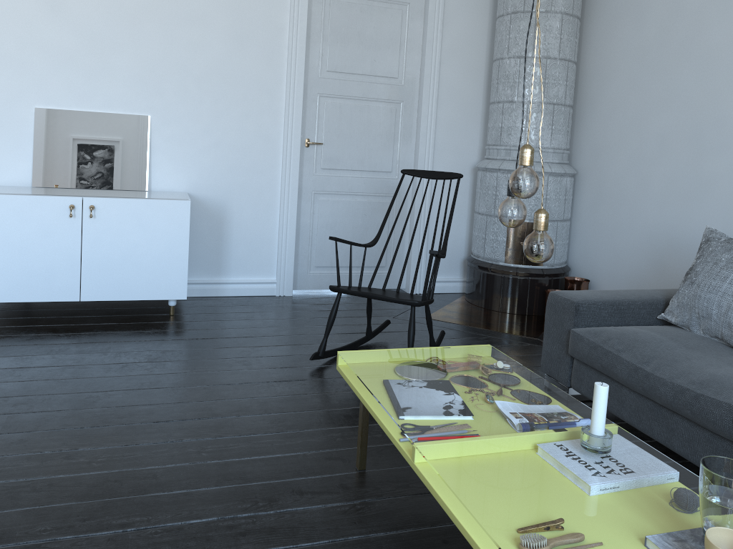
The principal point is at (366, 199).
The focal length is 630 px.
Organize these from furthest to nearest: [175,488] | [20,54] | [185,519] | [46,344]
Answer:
1. [20,54]
2. [46,344]
3. [175,488]
4. [185,519]

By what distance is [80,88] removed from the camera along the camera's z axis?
13.4 feet

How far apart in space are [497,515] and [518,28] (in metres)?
7.87

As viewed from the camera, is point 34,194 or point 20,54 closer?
point 20,54

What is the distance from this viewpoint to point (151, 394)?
272 cm

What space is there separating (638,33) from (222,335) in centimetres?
326

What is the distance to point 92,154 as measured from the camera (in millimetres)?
4108

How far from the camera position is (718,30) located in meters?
3.55

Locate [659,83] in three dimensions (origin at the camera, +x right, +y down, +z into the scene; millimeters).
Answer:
(1838, -725, 3952)

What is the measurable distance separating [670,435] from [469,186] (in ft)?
9.51

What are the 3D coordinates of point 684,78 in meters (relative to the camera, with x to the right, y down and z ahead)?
(1.90, -0.72, 3.76)

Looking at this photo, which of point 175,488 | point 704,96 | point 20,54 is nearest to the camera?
point 175,488

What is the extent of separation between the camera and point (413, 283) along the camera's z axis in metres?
3.51

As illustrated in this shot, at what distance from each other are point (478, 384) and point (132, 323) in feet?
24.7

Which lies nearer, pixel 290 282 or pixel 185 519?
pixel 185 519

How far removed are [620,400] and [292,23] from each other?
3.18 meters

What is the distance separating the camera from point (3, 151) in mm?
3974

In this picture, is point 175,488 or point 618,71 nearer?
point 175,488

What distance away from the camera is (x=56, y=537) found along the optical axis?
5.64 ft

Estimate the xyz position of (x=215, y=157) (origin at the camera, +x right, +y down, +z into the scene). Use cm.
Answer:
(-105, -29, 438)

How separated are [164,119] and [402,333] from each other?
2127mm

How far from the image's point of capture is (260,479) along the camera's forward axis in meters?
2.08

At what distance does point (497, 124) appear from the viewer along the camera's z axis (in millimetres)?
4599
